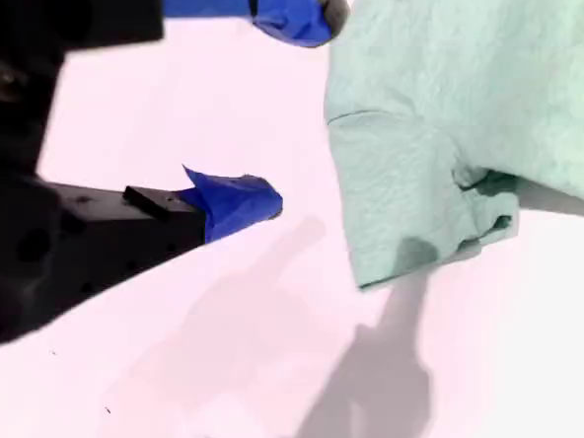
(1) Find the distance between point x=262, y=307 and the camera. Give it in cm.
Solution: 19.8
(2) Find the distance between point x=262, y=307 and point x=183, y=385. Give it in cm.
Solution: 6.4
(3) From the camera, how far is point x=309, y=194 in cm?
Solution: 19.8
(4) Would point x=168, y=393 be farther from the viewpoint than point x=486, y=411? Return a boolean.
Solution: True
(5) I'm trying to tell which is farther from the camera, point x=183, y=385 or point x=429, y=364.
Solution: point x=183, y=385
